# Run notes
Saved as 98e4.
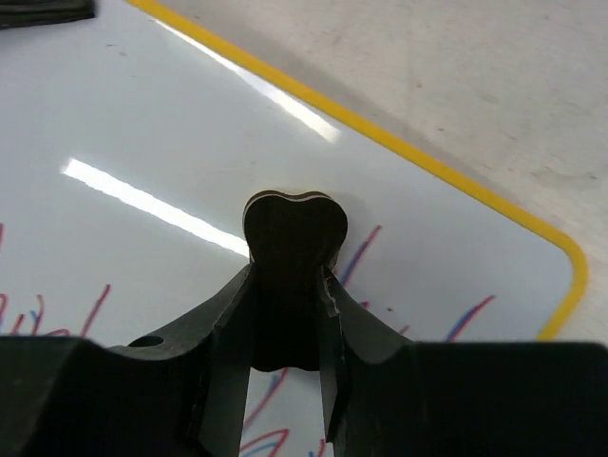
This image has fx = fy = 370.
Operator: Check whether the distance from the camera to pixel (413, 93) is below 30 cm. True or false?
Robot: true
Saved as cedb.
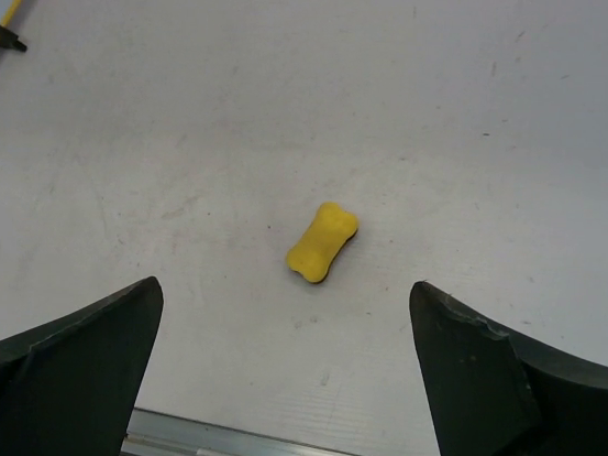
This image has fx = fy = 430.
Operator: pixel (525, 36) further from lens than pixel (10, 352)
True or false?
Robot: true
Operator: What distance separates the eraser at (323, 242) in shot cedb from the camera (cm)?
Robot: ~39 cm
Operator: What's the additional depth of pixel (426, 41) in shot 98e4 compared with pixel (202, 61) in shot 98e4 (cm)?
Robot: ~4 cm
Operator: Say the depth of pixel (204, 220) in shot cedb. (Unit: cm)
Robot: ~44 cm
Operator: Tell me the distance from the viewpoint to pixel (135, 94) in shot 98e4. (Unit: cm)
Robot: ~17 cm
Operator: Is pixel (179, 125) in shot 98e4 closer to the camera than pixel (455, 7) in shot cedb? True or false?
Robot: true
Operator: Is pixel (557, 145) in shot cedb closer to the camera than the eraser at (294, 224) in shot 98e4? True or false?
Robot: false
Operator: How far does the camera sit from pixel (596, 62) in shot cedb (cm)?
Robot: ~41 cm
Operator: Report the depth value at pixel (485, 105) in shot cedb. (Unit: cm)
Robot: ~41 cm
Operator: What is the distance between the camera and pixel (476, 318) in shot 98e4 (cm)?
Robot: ~17 cm
